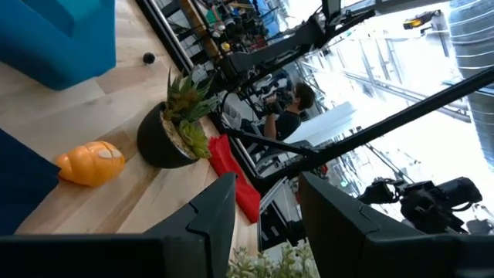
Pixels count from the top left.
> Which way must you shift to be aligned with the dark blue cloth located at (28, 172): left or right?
Going by the photo, left.
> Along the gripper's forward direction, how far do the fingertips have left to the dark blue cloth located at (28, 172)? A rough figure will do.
Still 3 inches.
